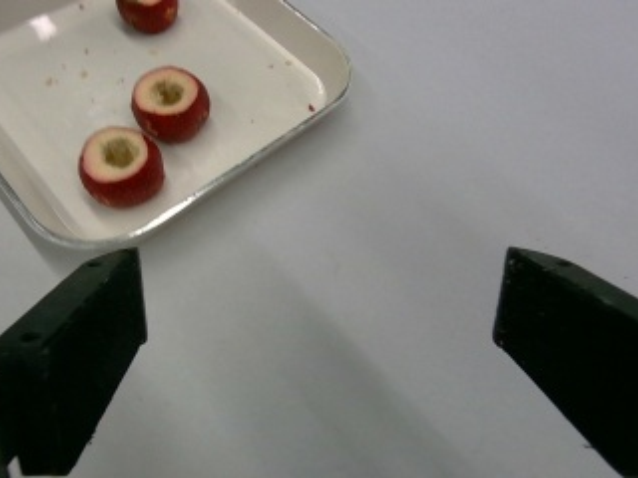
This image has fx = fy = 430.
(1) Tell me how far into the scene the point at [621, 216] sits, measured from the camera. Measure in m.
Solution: 0.205 metres or so.
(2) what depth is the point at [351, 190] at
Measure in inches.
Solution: Its depth is about 7.4 inches.
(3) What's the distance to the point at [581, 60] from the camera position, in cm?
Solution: About 25.2 centimetres.
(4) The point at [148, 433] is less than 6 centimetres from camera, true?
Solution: no
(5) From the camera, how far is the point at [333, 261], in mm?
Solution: It's about 172 millimetres away.
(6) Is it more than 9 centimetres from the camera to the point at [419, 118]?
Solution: yes
